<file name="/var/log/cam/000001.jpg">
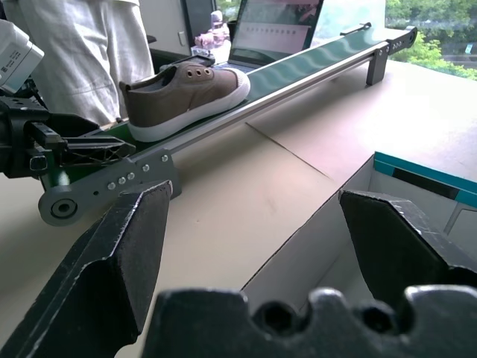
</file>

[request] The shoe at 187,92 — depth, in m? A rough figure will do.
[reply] Around 0.30 m.
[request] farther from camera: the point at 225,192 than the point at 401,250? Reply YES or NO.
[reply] YES
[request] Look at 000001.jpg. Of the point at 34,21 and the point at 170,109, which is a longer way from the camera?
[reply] The point at 34,21 is the more distant one.
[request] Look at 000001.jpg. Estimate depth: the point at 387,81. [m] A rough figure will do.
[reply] It's roughly 0.56 m from the lens.
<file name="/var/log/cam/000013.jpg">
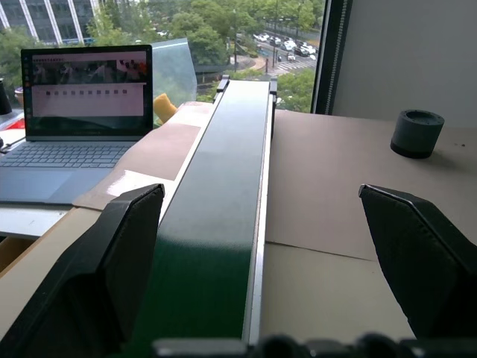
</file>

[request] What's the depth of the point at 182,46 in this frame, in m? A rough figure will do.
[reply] Somewhere near 0.83 m.
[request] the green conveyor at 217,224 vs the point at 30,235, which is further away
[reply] The farther one is the point at 30,235.
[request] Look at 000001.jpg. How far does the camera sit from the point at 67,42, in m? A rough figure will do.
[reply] Close to 0.69 m.
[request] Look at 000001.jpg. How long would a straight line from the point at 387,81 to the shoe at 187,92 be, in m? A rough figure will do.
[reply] Straight line: 0.43 m.
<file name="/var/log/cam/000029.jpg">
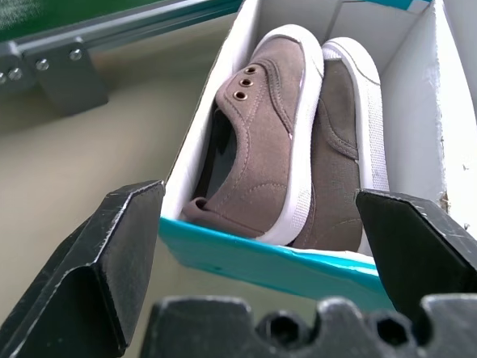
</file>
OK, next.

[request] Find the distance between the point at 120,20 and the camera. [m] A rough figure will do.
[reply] Approximately 0.22 m.
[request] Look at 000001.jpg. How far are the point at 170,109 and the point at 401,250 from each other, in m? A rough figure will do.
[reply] roughly 0.26 m
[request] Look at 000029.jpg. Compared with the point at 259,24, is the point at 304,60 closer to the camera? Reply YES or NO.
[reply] YES
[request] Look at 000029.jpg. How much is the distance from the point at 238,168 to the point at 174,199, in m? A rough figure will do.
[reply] 0.04 m
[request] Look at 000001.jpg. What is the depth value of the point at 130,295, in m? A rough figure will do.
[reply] Depth: 0.06 m.
